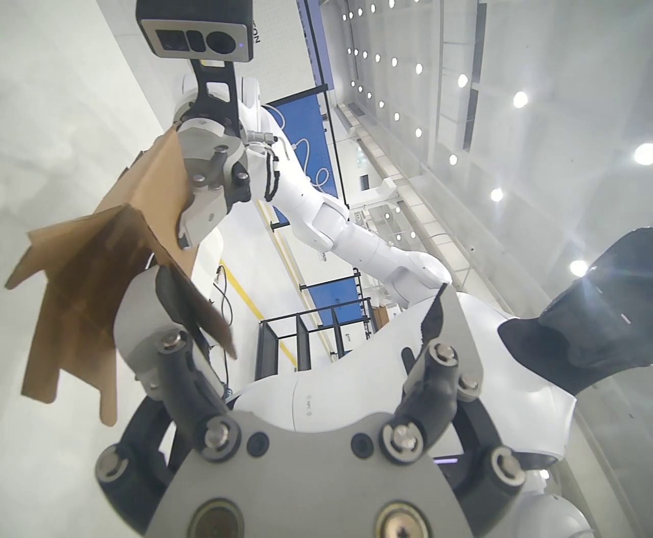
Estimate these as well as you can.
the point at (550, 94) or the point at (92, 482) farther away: the point at (550, 94)
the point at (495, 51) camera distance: 3.2m
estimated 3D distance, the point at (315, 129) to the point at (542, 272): 4.1m
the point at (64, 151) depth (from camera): 0.3m
